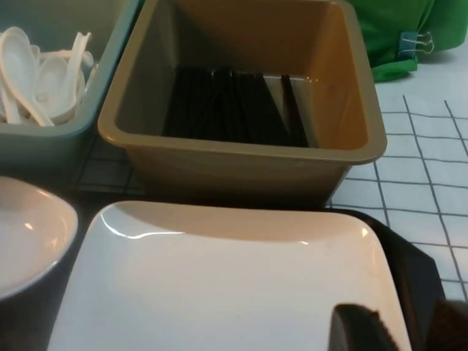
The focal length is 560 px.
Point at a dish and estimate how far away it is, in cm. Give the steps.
Position in the image: (206, 290)
Edges: (61, 305), (399, 307)
Size in the image = sqrt((399 - 61)^2 + (307 - 305)^2) = 338 px
Physical size ≈ 24.4 cm
Depth = focal length * physical size / size in the image = 560 * 24.4 / 338 = 40.4 cm
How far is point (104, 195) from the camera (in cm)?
49.3
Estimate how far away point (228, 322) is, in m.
0.409
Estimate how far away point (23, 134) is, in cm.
43.4
